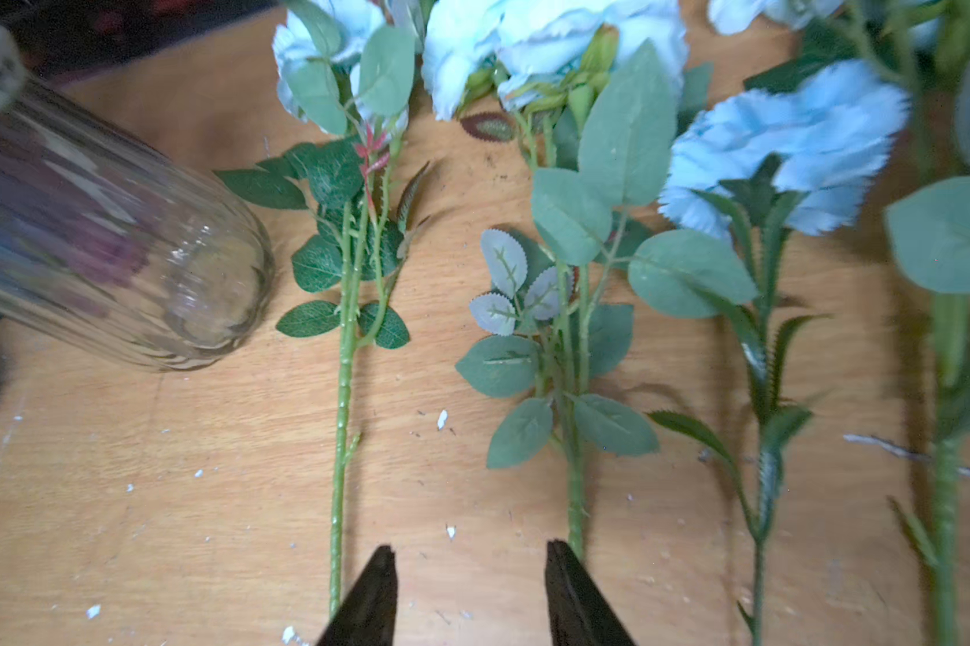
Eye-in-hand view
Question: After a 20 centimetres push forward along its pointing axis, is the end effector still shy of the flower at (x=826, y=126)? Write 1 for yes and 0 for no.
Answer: 0

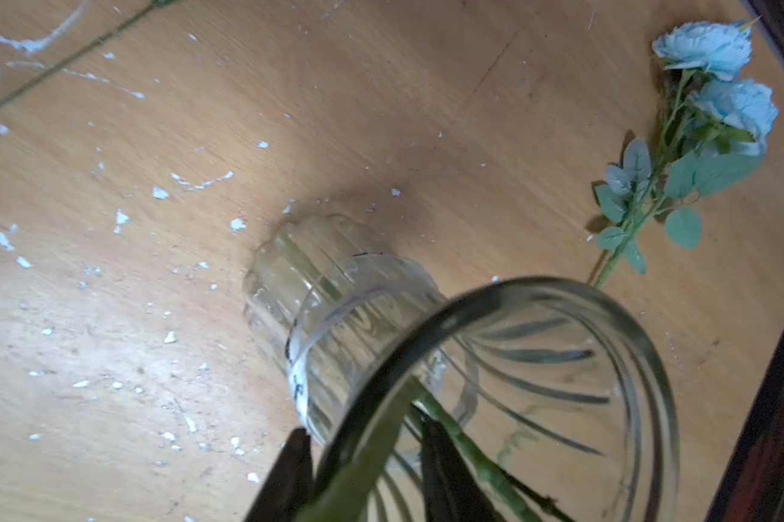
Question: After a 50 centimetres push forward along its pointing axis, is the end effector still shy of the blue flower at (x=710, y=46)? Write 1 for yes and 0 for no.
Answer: 0

